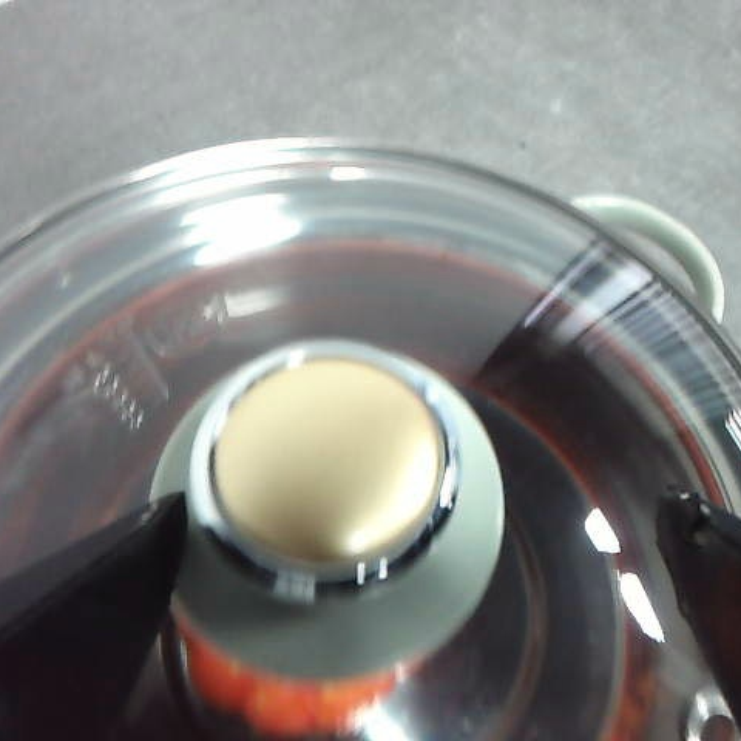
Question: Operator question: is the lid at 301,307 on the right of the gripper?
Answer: no

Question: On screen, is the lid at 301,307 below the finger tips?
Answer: No.

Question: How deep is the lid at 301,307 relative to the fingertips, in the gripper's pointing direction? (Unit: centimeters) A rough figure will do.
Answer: Something like 10 cm.

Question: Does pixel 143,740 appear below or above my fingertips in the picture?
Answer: Pixel 143,740 appears below the fingertips in the picture.

